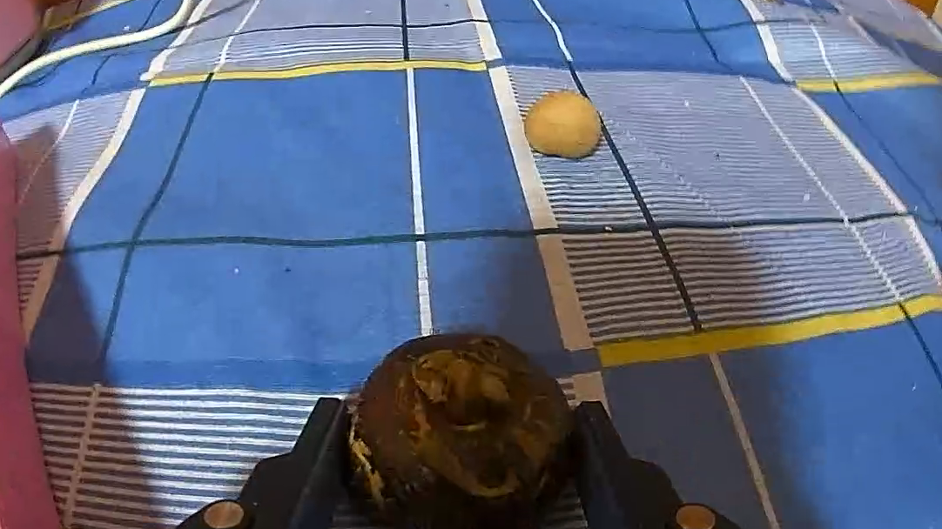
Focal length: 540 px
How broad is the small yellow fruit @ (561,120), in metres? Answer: 0.028 m.
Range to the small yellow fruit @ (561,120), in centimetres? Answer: 17.8 cm.
